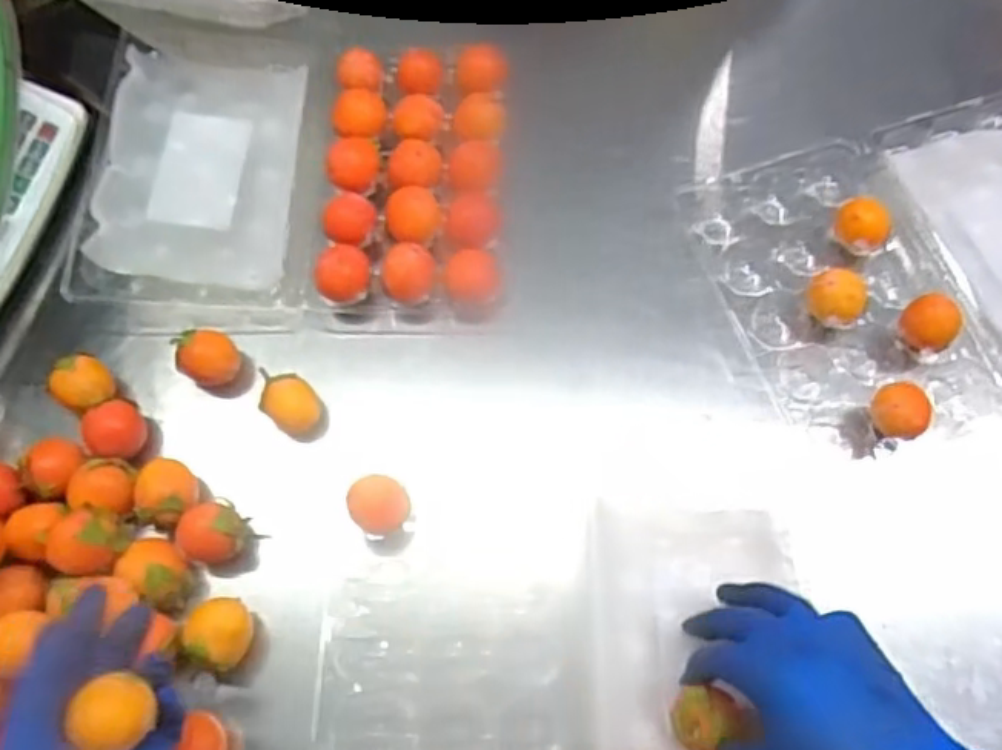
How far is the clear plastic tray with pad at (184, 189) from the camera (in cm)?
64.9
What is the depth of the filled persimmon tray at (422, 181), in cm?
65.9
